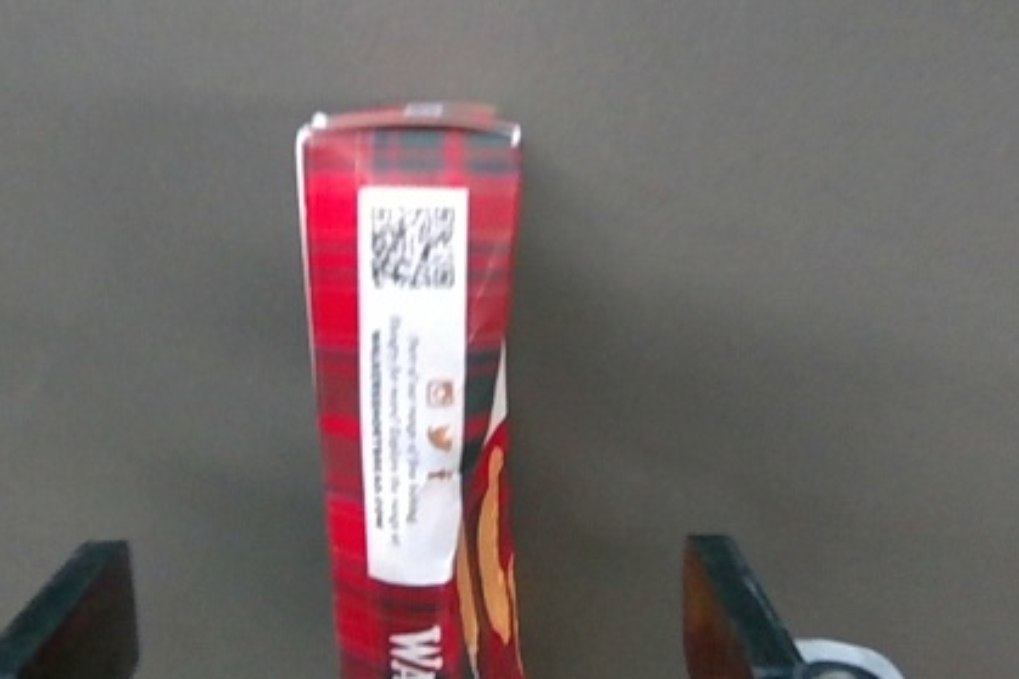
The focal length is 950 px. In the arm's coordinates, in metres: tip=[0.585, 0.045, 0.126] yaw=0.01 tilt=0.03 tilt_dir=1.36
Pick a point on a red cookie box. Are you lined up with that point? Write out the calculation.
Red cookie box: at (419, 424)
Where the gripper would land: (406, 510)
Offset right in the image ≈ 0.003 m
Offset up in the image ≈ 0.017 m
Image right, in the arm's axes = (cos(yaw), sin(yaw)) = (cos(0.01), sin(0.01)) = (1.000, 0.010)
Image up, in the arm's axes = (-sin(yaw), cos(yaw)) = (-0.010, 1.000)
Move = offset right · image right + offset up · image up = 0.003 · (1.000, 0.010) + 0.017 · (-0.010, 1.000) = (0.003, 0.017) m
Goal = tip + move = (0.585, 0.045) + (0.003, 0.017) = (0.588, 0.062) m
Distance to move = √(0.003² + 0.017²) = 0.017 m
Lined up (within 0.02 m)? 0.017 < 0.02, so yes
